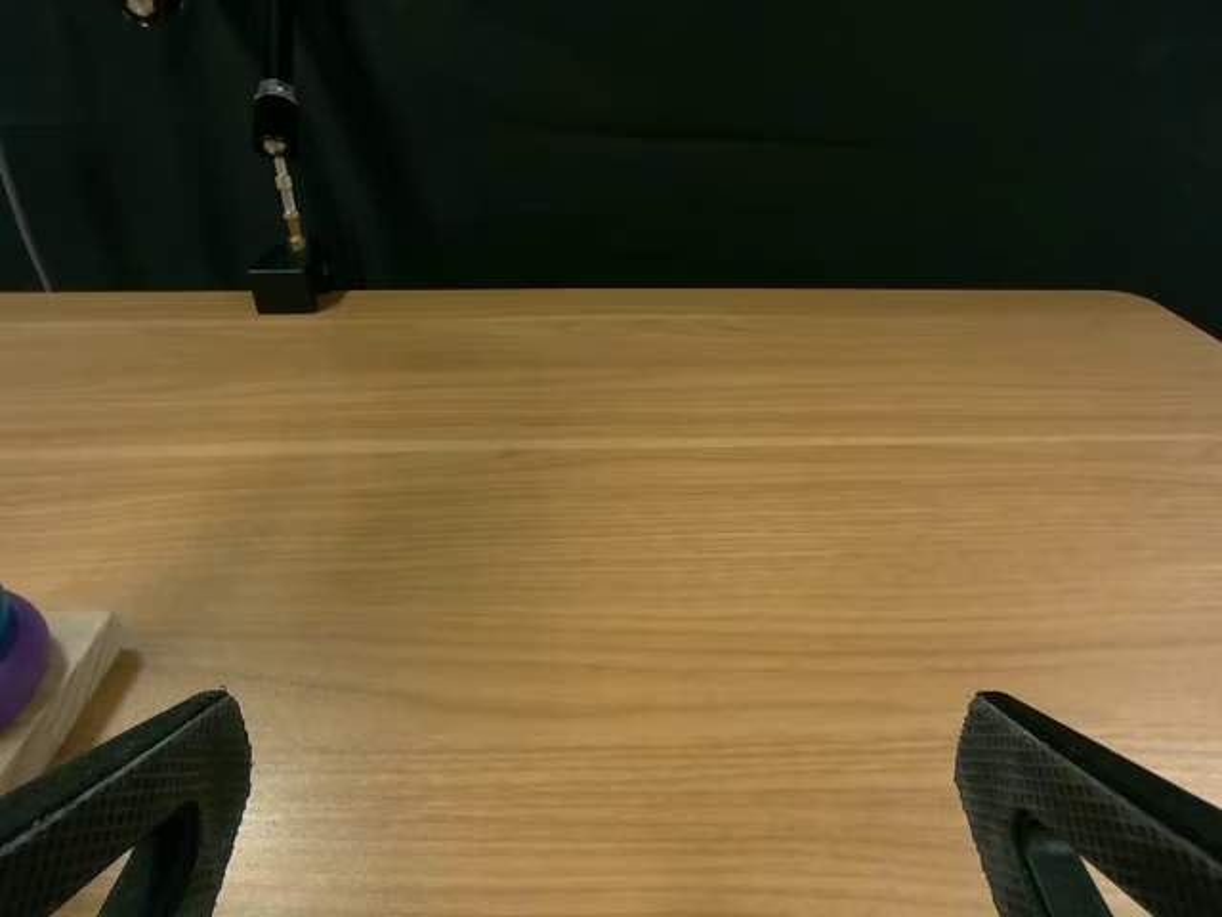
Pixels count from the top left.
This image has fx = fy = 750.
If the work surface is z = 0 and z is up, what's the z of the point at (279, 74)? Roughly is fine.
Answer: approximately 153 millimeters
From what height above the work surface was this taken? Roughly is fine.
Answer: approximately 231 millimeters
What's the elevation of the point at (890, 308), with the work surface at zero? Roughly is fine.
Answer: approximately 0 millimeters
